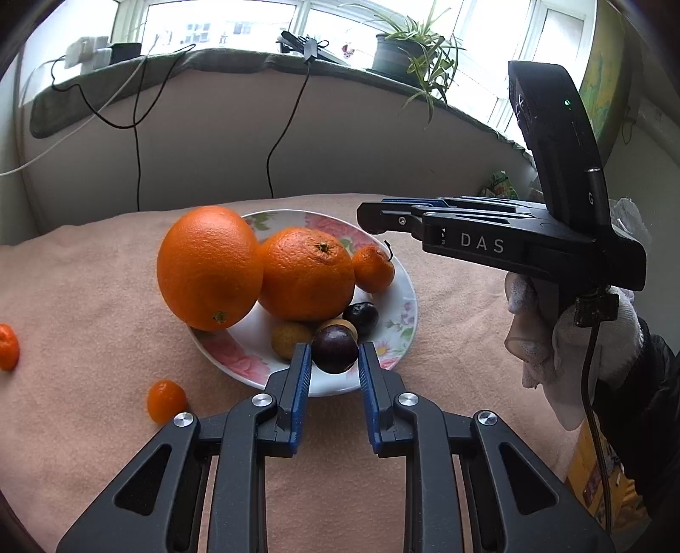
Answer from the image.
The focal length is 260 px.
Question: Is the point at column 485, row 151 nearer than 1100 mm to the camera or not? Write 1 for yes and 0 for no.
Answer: 1

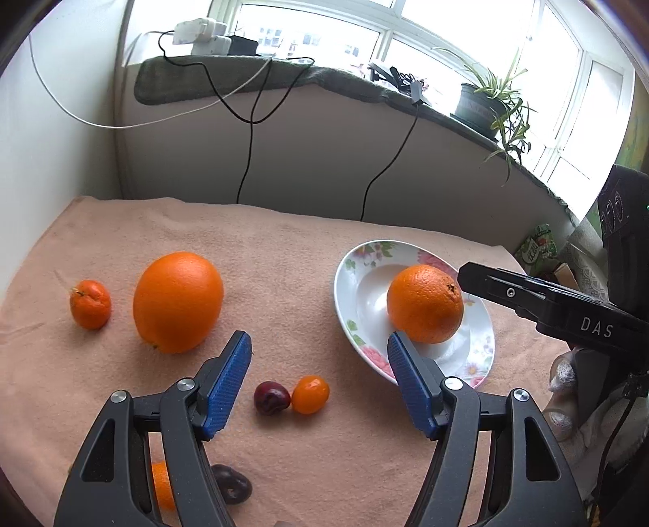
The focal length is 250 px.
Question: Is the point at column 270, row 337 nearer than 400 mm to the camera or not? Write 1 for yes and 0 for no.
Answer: 1

